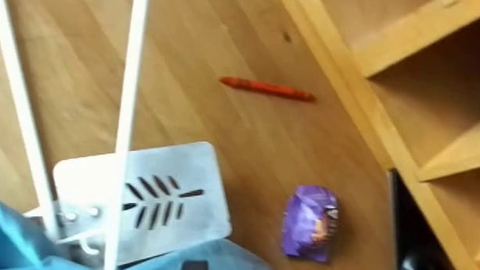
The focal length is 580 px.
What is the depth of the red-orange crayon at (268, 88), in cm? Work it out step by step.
True size ≈ 9.0 cm
Endpoints: (219, 79), (316, 98)
Size in pixels = √((316 − 219)² + (98 − 79)²) = 99 px
Depth = focal length × true size ÷ size in pixels = 580 × 9.0 ÷ 99 = 52.7 cm
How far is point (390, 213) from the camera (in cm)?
53.6
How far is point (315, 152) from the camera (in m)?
0.51
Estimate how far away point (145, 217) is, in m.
0.41
